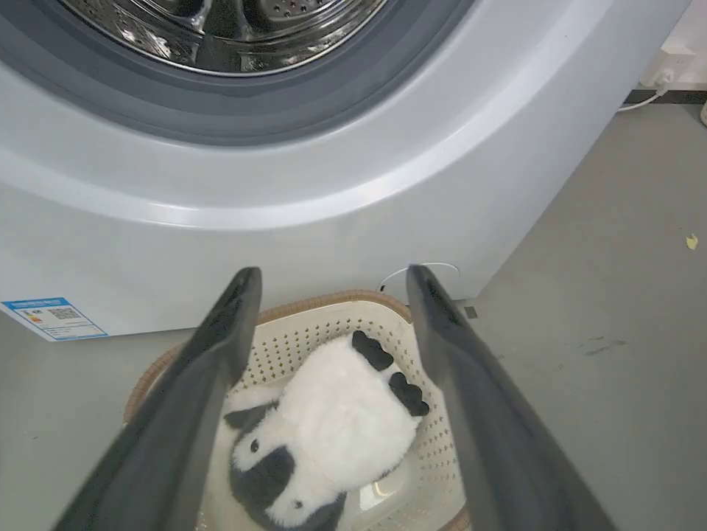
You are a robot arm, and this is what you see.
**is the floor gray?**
Yes, it's gray

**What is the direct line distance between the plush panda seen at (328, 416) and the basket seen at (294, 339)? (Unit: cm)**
10.2cm

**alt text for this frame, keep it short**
Gripper over a stuffed animal by a washing machine

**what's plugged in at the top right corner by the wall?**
A white plug with a cord

